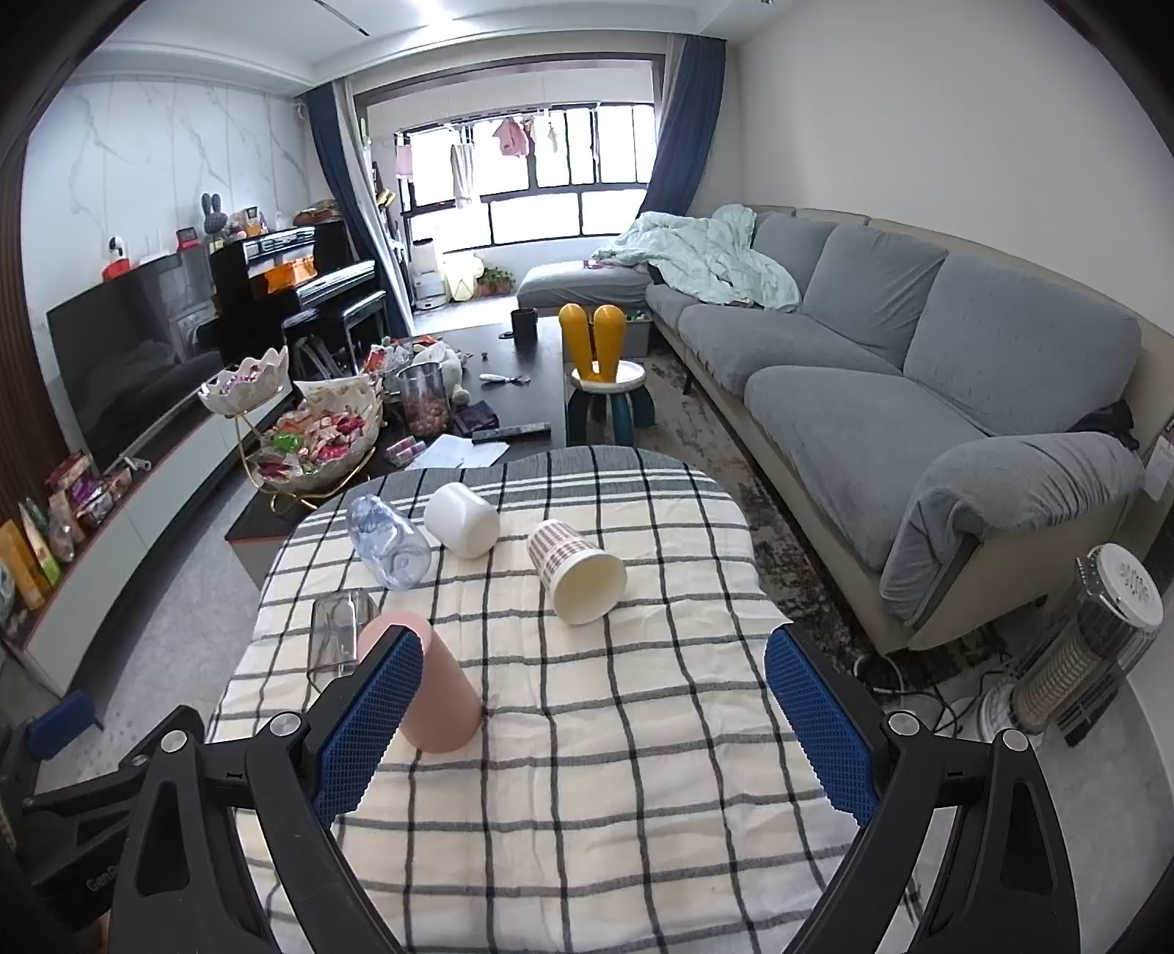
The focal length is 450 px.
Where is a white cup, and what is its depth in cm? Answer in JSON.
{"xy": [458, 518], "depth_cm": 45.3}
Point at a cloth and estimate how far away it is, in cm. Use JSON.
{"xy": [706, 260], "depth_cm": 201.7}
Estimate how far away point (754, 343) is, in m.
1.249
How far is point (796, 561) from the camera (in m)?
1.116
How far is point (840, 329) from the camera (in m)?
1.464
